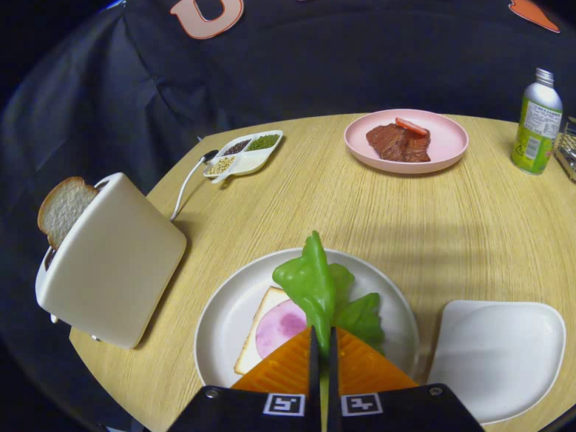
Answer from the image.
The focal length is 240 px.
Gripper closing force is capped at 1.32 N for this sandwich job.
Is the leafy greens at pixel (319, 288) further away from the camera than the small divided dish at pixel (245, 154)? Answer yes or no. No
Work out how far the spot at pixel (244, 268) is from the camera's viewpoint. From the lens, the spot at pixel (244, 268) is about 24.6 cm away.
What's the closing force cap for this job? 1.32 N
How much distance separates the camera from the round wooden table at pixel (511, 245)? The distance between the lens and the round wooden table at pixel (511, 245) is 17.7 cm.
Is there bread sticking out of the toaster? Yes, one slice
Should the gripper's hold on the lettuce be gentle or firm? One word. Gentle
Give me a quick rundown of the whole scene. An orange-fingered gripper holds green lettuce over a round plate with bread and a pink ham-like slice on it. Around it on a wooden table are a toaster with bread, a sectioned dish of seasonings, a pink plate of reddish-brown food, a bottle and an empty white tray. A dark cloth hangs behind the table.
